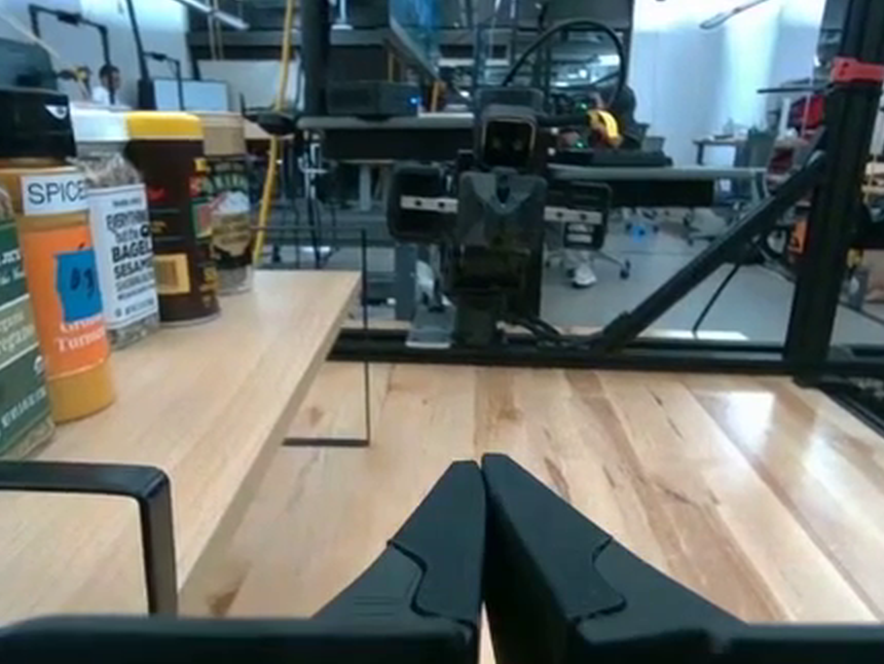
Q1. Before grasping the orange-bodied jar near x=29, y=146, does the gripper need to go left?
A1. Yes

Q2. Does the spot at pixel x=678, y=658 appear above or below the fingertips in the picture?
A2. Below

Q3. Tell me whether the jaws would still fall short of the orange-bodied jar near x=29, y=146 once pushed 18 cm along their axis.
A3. No

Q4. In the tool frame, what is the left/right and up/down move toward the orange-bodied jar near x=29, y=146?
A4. Left 13.5 cm, then up 5.1 cm

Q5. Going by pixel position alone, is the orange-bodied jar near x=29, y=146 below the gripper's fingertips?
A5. No

